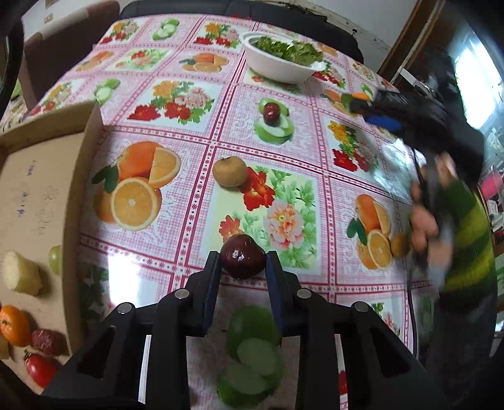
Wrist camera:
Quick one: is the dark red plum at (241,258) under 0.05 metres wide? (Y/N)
Y
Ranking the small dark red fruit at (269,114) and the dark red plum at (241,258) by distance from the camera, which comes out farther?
the small dark red fruit
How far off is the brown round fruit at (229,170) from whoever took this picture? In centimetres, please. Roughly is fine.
around 15 centimetres
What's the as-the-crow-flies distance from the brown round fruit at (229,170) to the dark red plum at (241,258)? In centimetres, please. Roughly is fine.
around 7 centimetres
